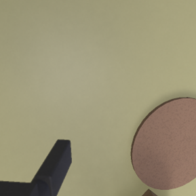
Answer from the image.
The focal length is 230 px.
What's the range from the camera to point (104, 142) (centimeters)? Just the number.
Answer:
19.2
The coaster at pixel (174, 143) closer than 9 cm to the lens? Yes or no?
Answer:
no
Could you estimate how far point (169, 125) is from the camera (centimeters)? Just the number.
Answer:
19.8
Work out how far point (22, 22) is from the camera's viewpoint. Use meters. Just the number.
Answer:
0.155
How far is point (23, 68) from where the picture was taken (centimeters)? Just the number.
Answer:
16.3
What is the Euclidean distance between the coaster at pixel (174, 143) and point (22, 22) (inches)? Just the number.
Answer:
6.2
